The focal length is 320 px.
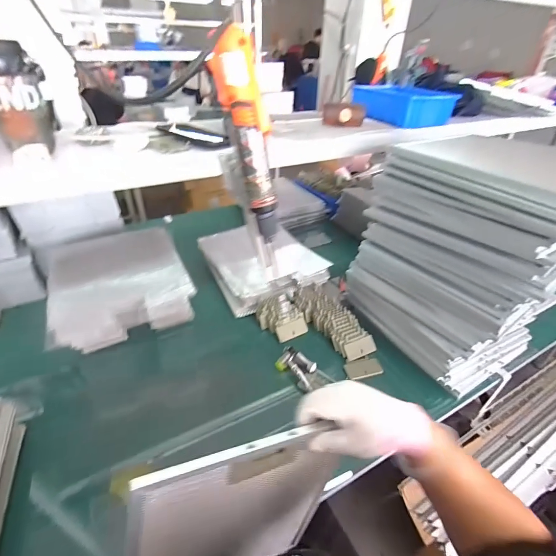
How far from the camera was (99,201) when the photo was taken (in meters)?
0.918

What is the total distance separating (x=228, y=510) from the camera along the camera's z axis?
0.462 metres

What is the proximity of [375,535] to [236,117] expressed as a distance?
1.230 m

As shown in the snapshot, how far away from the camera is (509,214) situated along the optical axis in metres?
0.490

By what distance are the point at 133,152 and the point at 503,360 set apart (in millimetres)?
927

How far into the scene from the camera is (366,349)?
78.7 centimetres

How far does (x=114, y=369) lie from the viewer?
933 millimetres

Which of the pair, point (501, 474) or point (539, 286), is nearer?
point (539, 286)

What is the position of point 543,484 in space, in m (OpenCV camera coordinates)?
(0.591, 0.461, 0.706)

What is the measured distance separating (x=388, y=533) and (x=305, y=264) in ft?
2.856

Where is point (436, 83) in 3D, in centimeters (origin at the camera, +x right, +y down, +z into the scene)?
(47.1, -57.8, 94.1)

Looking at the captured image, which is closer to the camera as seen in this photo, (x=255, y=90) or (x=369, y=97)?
(x=255, y=90)

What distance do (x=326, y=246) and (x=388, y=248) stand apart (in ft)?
2.690

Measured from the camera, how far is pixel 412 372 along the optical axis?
79.7cm

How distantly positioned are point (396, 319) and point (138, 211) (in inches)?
94.68

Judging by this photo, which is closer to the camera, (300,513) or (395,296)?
(300,513)

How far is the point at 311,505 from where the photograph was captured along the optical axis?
19.61 inches

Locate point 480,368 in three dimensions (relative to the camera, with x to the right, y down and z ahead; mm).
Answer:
(467, 208, 728)

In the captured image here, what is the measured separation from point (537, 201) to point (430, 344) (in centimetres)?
34.7

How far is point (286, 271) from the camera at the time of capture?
3.362 feet

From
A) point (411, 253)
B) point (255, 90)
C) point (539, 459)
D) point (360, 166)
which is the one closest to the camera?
point (255, 90)

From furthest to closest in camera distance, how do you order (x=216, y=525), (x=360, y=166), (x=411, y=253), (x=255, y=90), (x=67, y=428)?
1. (x=360, y=166)
2. (x=67, y=428)
3. (x=411, y=253)
4. (x=216, y=525)
5. (x=255, y=90)

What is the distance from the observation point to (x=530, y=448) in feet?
2.497
